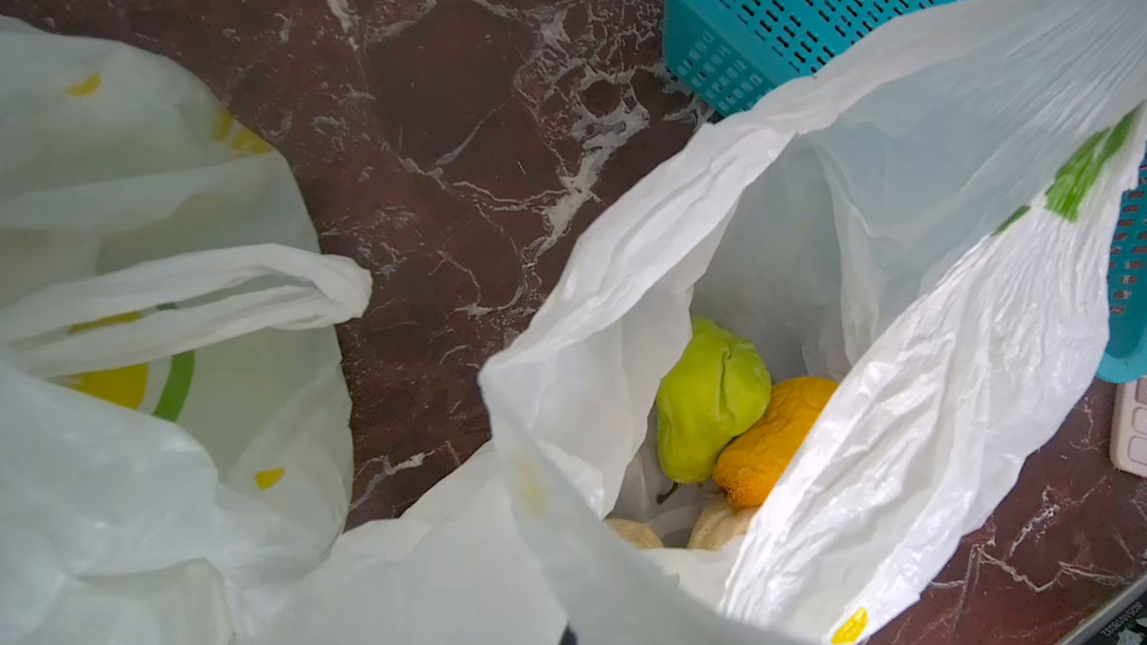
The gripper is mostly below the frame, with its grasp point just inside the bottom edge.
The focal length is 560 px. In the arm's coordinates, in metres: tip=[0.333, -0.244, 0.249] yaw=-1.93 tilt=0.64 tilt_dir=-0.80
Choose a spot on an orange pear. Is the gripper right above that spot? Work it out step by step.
Orange pear: pixel (772, 434)
Going straight down, the gripper lands at: (508, 453)
Error right in the image ≈ 0.132 m
Error up in the image ≈ 0.011 m
Image right, in the arm's axes = (cos(yaw), sin(yaw)) = (cos(-1.93), sin(-1.93)) = (-0.352, -0.936)
Image up, in the arm's axes = (-sin(yaw), cos(yaw)) = (0.936, -0.352)
Move = error right × image right + error up × image up = 0.132 × (-0.352, -0.936) + 0.011 × (0.936, -0.352) = (-0.036, -0.127) m
Target = tip + move = (0.333, -0.244) + (-0.036, -0.127) = (0.297, -0.371) m
Distance to move = √((-0.036)² + (-0.127)²) = 0.132 m
Lined up (within 0.02 m)? 0.132 ≥ 0.02, so no
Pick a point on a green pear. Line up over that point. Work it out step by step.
Green pear: pixel (707, 398)
Going straight down, the gripper lands at: (508, 453)
Error right in the image ≈ 0.097 m
Error up in the image ≈ 0.029 m
Image right, in the arm's axes = (cos(yaw), sin(yaw)) = (cos(-1.93), sin(-1.93)) = (-0.352, -0.936)
Image up, in the arm's axes = (-sin(yaw), cos(yaw)) = (0.936, -0.352)
Move = error right × image right + error up × image up = 0.097 × (-0.352, -0.936) + 0.029 × (0.936, -0.352) = (-0.007, -0.101) m
Target = tip + move = (0.333, -0.244) + (-0.007, -0.101) = (0.326, -0.345) m
Distance to move = √((-0.007)² + (-0.101)²) = 0.101 m
Lined up already (within 0.02 m)? 0.101 ≥ 0.02, so no
